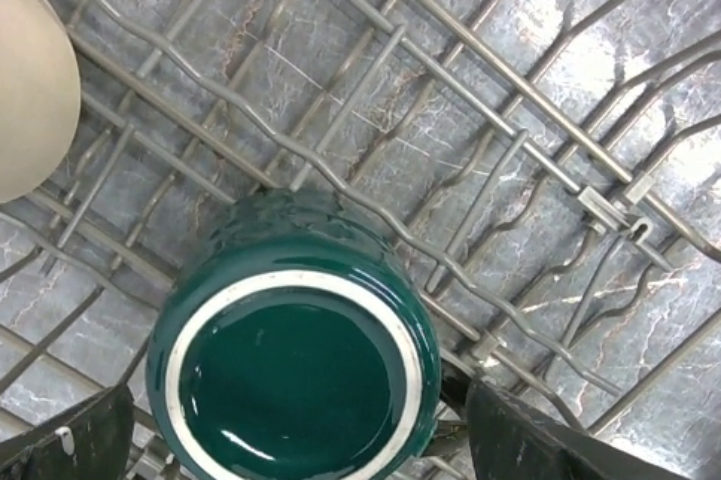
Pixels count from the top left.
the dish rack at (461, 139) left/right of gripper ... right
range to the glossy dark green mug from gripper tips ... 14 mm
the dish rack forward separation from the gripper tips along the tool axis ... 115 mm
